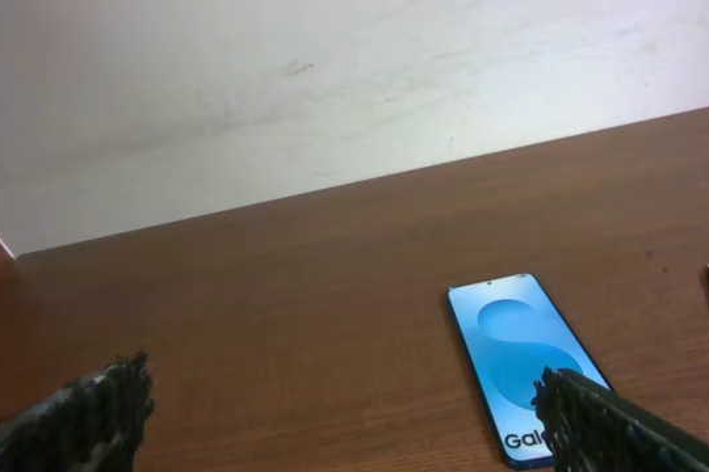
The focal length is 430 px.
| the phone lateral position vs fingertips (centimetres; count left as positive) | -12 |
| the phone forward distance from tips along the gripper's axis (centimetres) | 16 |
